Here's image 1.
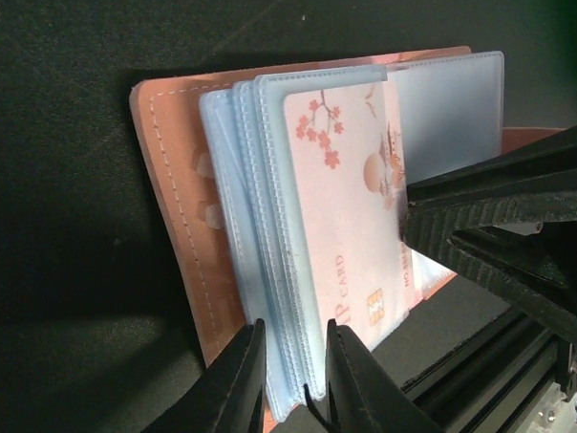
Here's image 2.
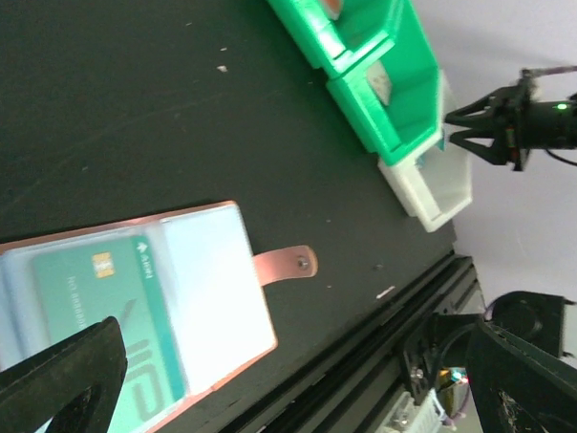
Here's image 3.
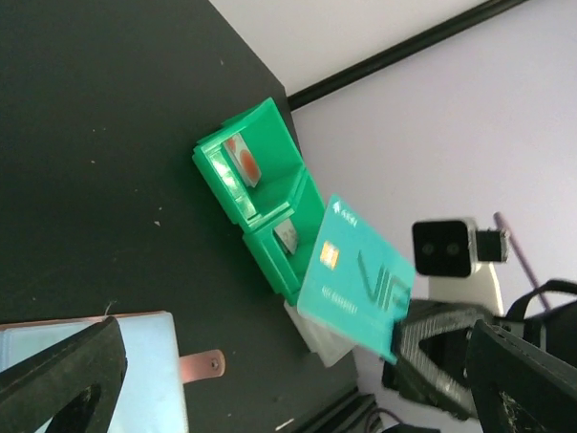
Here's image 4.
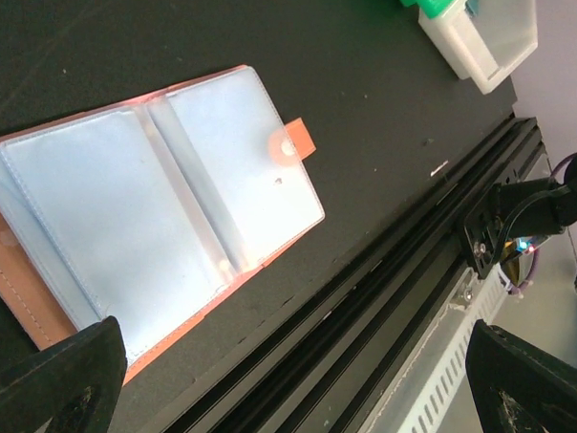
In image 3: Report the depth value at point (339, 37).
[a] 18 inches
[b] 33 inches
b
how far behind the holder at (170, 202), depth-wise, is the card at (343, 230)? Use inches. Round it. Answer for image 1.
1 inch
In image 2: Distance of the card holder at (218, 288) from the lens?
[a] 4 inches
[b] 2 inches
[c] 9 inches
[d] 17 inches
c
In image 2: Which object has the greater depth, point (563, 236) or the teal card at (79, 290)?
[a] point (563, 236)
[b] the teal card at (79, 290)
a
